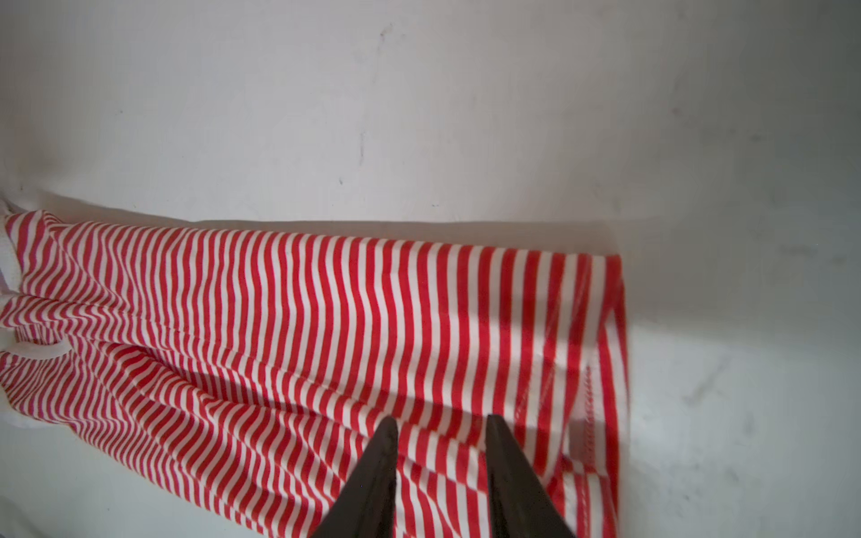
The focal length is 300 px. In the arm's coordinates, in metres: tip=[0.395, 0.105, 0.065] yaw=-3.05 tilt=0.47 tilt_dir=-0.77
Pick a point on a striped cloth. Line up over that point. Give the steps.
Striped cloth: at (243, 348)
Going straight down, the gripper lands at: (465, 373)
Offset right in the picture ≈ -0.140 m
Offset up in the picture ≈ -0.009 m (measured parallel to the ground, though from here the point appears above the landing spot)
Picture right, in the arm's axes = (cos(yaw), sin(yaw)) = (cos(-3.05), sin(-3.05)) = (-0.996, -0.091)
Picture up, in the arm's axes = (-sin(yaw), cos(yaw)) = (0.091, -0.996)
Move = offset right × picture right + offset up × picture up = -0.140 × (-0.996, -0.091) + (-0.009) × (0.091, -0.996) = (0.139, 0.022) m
New position = tip + move = (0.395, 0.105) + (0.139, 0.022) = (0.534, 0.127) m
Distance to move = √(0.139² + 0.022²) = 0.141 m
Lined up before moving (within 0.02 m)? 0.141 ≥ 0.02, so no
